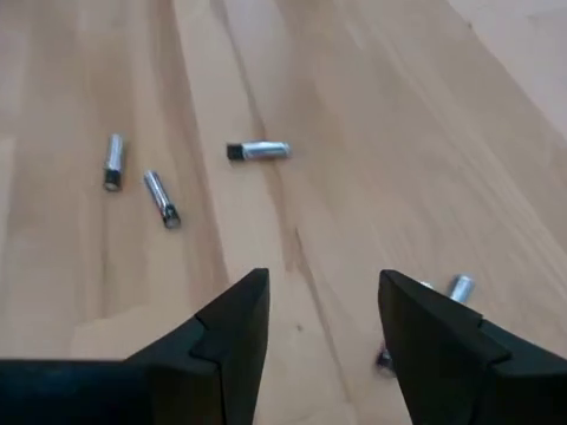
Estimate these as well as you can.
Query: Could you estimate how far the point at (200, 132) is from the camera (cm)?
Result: about 28.3cm
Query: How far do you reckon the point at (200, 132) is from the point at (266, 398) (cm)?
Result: about 18.6cm
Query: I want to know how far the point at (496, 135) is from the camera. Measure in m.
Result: about 0.253m
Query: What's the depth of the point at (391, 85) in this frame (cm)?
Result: about 28.6cm
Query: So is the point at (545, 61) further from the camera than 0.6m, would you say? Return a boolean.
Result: false
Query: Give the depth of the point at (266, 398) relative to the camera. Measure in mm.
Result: about 189mm
